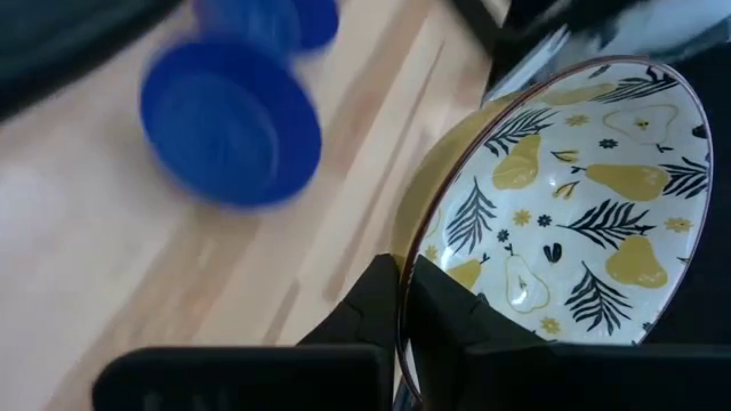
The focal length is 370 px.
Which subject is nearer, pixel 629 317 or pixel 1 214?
pixel 629 317

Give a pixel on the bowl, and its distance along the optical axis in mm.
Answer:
(525, 240), 155 mm

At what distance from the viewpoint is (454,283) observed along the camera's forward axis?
8.5 cm

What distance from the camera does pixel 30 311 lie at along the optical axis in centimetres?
19.0

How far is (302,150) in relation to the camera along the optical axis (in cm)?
28.6

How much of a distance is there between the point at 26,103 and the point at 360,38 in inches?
11.77

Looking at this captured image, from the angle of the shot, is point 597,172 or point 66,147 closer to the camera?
point 597,172

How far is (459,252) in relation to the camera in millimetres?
144

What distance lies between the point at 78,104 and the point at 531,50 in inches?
22.06

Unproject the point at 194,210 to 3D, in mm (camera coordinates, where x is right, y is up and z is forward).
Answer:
(-119, -1, 254)

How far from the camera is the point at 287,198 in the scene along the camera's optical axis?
274 millimetres

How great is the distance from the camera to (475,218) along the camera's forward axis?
14.6 centimetres

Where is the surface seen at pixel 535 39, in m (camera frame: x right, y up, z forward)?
(0.251, 0.254, 0.551)

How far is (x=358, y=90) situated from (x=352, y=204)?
0.409ft

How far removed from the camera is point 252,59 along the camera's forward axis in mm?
265

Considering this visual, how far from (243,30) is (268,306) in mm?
225

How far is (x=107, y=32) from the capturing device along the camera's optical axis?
239 mm

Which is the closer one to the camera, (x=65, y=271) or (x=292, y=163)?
(x=65, y=271)
